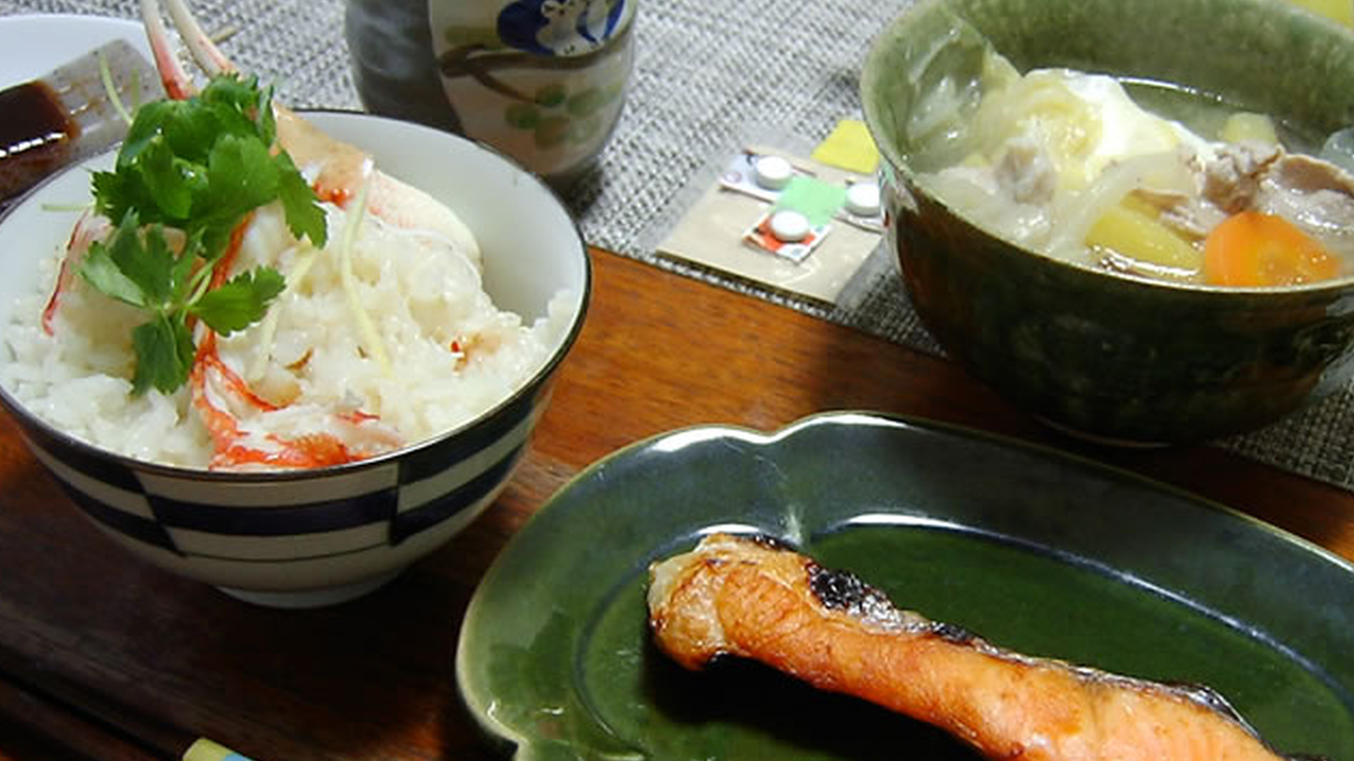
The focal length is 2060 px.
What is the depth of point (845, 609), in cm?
39.8
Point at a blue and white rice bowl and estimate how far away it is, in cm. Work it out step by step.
Location: (325, 499)
Edge pixels: (46, 465), (583, 314)
Size in the image = √((583 - 46)² + (465 - 314)²) = 558 px
Real size ≈ 10.5 cm
Distance = focal length · real size / size in the image = 2060 · 10.5 / 558 = 38.8 cm
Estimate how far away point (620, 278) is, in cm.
51.6
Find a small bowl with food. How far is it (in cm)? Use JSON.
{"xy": [278, 334], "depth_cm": 39.9}
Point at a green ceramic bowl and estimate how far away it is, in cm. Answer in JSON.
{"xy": [1125, 317], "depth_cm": 41.5}
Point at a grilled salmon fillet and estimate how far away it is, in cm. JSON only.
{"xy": [1021, 714], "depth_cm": 37.7}
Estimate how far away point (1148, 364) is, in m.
0.423
